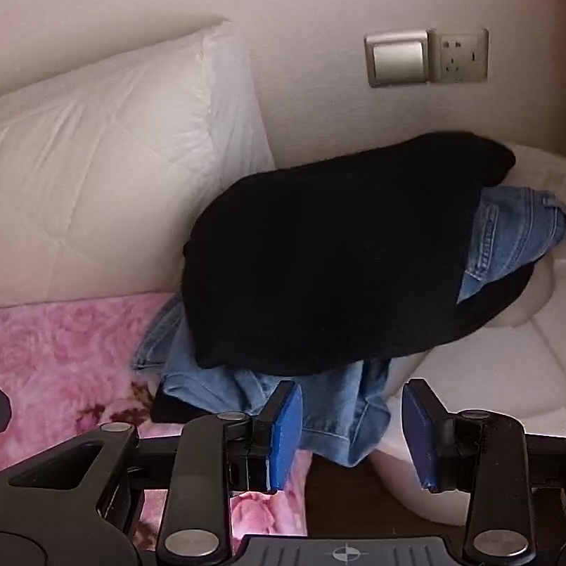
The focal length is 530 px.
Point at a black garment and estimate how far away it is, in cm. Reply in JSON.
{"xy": [320, 266], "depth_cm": 55.5}
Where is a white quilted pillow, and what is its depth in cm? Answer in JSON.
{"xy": [71, 187], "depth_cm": 62.8}
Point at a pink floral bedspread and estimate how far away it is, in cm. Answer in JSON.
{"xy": [59, 358], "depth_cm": 66.3}
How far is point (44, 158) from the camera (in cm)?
61.1
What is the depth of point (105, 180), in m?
0.63
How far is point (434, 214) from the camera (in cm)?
59.4
